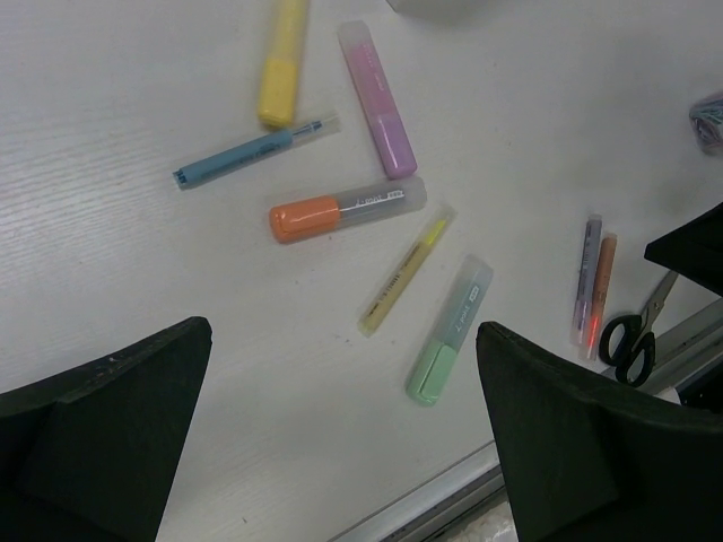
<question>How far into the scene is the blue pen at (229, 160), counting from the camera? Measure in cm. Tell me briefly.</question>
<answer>It's roughly 28.1 cm from the lens.</answer>
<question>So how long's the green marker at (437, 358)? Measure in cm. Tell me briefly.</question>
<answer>It measures roughly 12.0 cm.</answer>
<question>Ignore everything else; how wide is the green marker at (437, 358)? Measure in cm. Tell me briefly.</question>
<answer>2.3 cm wide.</answer>
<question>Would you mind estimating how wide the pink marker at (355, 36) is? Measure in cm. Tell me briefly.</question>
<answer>Maybe 2.2 cm.</answer>
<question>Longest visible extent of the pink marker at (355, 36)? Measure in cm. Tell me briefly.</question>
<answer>About 12.0 cm.</answer>
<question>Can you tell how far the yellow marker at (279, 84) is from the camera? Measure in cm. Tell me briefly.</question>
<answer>It's roughly 28.9 cm from the lens.</answer>
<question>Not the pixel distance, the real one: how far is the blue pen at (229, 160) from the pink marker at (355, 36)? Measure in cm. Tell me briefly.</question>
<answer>Just about 13.5 cm.</answer>
